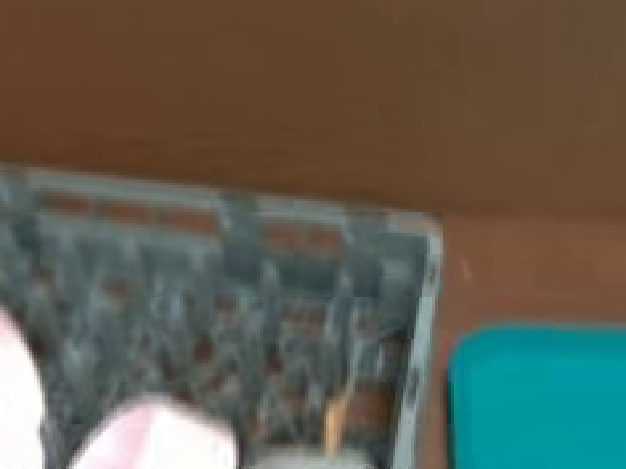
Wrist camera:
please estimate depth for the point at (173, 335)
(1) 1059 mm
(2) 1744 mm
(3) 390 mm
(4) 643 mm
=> 4
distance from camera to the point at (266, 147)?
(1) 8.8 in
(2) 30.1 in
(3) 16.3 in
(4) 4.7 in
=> 2
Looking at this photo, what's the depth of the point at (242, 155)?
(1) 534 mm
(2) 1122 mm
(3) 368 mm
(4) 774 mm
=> 4
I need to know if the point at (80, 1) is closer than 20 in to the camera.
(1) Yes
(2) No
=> 2
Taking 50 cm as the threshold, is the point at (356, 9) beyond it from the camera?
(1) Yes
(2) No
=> 1
